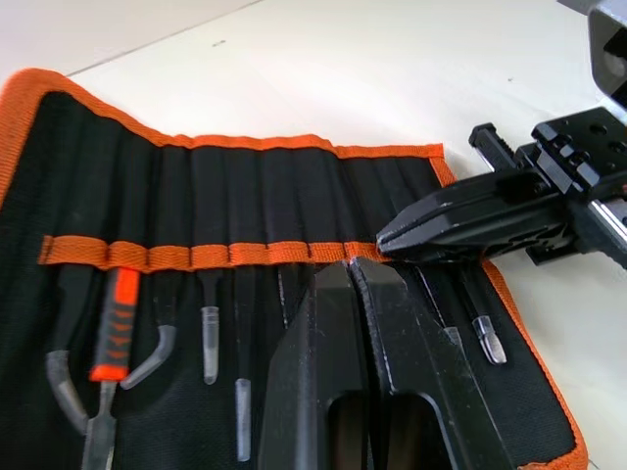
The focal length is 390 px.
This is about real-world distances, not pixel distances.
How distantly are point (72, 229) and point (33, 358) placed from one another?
0.045 m

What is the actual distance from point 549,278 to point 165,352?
0.574 ft

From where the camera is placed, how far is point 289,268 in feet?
0.518

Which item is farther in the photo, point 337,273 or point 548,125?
point 548,125

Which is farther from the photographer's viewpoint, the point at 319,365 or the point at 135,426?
the point at 135,426

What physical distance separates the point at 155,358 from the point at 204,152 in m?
0.096

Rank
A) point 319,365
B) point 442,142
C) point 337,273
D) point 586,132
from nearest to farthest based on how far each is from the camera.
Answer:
point 319,365 → point 337,273 → point 586,132 → point 442,142

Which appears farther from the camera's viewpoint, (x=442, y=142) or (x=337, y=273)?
(x=442, y=142)

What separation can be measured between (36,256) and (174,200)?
55 mm

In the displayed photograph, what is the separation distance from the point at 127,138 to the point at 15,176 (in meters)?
0.050

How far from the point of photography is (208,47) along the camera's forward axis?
0.237 meters

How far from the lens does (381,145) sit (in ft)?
0.699

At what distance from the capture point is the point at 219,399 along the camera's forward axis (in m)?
0.128

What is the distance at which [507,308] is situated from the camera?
169 millimetres

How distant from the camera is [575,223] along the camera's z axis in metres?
0.161

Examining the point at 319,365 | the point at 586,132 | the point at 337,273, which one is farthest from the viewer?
the point at 586,132

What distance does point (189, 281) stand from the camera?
0.149 meters

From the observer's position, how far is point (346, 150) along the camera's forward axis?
21.0 centimetres

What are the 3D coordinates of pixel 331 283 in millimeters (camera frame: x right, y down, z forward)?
(4, 11, 81)

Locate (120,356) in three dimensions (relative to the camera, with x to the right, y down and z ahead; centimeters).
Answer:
(-6.3, 4.0, 12.5)

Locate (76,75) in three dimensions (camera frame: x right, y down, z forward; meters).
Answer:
(-0.118, -0.079, 0.190)

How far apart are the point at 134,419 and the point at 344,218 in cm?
11.1

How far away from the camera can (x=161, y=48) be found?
8.84 inches
